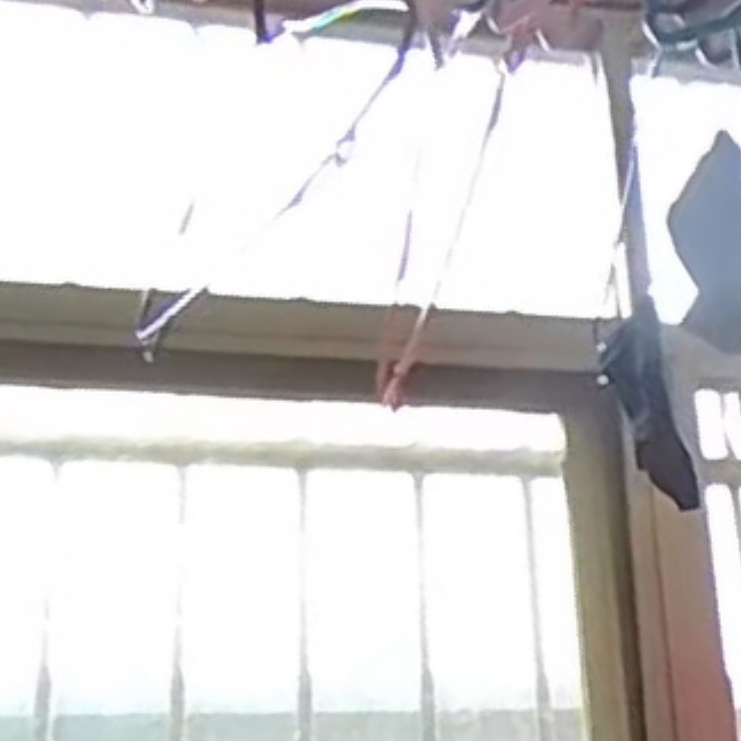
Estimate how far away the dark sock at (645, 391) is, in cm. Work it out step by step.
Edges: (638, 303), (692, 511)
Actual span ~ 14.8 cm
Span in the image = sqrt((692 - 638)**2 + (511 - 303)**2) = 215 px
Focal length ~ 1390 px
Distance = focal length * actual span / span in the image = 1390 * 14.8 / 215 = 95.7 cm
